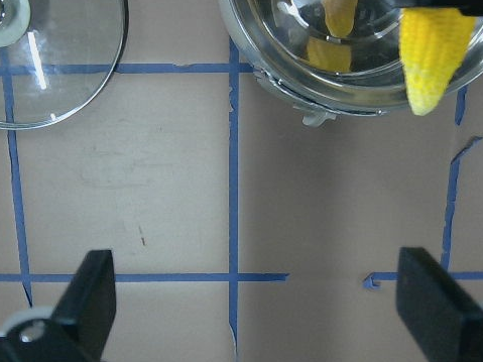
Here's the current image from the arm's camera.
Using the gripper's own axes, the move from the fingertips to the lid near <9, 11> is 8.4 inches to the left, 4.1 inches up and 11.8 inches forward.
